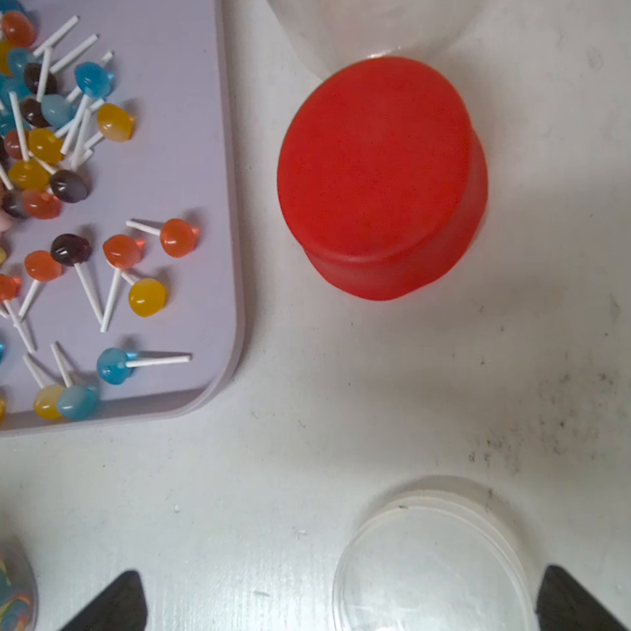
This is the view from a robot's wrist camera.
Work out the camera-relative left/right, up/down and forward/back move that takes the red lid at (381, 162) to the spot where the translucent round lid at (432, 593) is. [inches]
0.8 inches to the right, 5.2 inches down, 0.6 inches forward
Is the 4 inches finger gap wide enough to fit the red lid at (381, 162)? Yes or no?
yes
